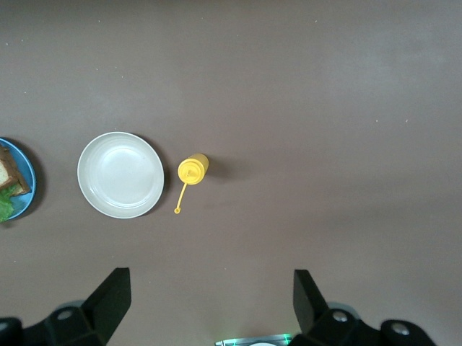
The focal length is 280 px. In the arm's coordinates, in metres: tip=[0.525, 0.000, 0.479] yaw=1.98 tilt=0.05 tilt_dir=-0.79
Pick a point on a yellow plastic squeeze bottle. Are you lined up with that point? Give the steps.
Yellow plastic squeeze bottle: pixel (193, 169)
Going straight down, the gripper lands at: (235, 172)
Gap right in the image ≈ -0.069 m
Gap up in the image ≈ 0.026 m
Image right, in the arm's axes = (cos(yaw), sin(yaw)) = (cos(1.98), sin(1.98)) = (-0.398, 0.917)
Image up, in the arm's axes = (-sin(yaw), cos(yaw)) = (-0.917, -0.398)
Move = gap right × image right + gap up × image up = -0.069 × (-0.398, 0.917) + 0.026 × (-0.917, -0.398) = (0.004, -0.074) m
Target = tip + move = (0.525, 0.000) + (0.004, -0.074) = (0.529, -0.074) m
Length of the move = √(0.004² + (-0.074)²) = 0.074 m
Lined up (within 0.02 m)? 0.074 ≥ 0.02, so no
